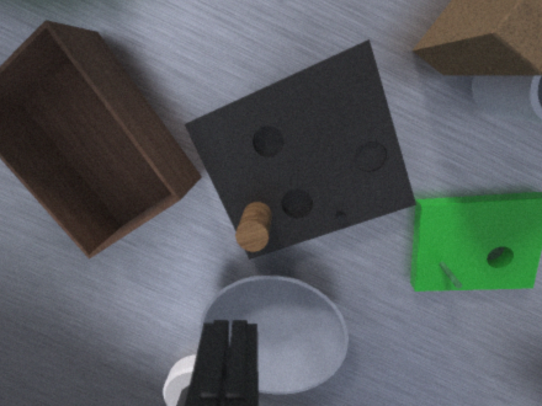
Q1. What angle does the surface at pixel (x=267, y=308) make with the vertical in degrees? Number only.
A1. 90

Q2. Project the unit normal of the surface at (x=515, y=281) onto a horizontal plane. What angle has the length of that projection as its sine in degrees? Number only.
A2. 0

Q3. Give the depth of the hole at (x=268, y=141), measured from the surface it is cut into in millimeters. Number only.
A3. 10

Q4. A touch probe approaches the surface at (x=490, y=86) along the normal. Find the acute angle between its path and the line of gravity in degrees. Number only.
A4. 90

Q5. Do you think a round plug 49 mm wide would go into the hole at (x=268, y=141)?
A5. No.

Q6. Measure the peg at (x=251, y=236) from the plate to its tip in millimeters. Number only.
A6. 40

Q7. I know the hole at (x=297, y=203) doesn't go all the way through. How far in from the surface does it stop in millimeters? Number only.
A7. 10

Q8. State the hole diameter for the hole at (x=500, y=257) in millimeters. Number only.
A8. 19

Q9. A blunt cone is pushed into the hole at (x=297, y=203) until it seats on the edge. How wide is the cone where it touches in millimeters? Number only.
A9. 24

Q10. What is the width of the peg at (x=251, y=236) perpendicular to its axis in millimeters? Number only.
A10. 23

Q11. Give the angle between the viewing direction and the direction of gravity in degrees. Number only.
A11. 20

